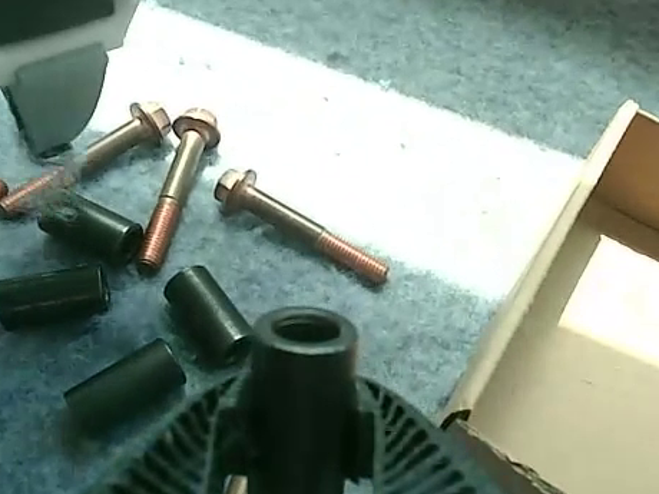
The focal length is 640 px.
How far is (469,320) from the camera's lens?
0.24 meters

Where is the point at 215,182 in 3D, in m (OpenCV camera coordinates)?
(-0.047, -0.027, 0.269)

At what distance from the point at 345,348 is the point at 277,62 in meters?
0.23

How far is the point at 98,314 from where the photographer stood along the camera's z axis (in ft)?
0.75

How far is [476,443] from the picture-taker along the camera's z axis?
16.7cm

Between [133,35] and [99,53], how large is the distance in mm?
167

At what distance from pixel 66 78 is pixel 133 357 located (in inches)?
3.51

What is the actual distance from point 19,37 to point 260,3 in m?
0.21

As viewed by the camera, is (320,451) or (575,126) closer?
(320,451)

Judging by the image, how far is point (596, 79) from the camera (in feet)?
1.11

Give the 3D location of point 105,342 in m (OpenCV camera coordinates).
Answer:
(-0.077, 0.033, 0.222)

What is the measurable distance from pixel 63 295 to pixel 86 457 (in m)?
0.05

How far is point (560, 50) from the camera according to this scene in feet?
1.14

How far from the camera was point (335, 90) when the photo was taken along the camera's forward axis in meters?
0.31

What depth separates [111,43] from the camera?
16.3 cm

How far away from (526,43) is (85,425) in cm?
28.6

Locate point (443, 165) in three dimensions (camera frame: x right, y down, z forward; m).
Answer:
(0.051, -0.036, 0.290)

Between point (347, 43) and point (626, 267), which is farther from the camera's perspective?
point (347, 43)

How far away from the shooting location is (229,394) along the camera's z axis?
0.379 ft

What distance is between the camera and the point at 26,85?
15.7 centimetres

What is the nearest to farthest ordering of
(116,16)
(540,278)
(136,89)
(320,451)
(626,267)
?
(320,451), (116,16), (540,278), (626,267), (136,89)

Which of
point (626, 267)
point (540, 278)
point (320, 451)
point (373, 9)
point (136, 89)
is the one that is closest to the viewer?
point (320, 451)

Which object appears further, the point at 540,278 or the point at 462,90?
the point at 462,90
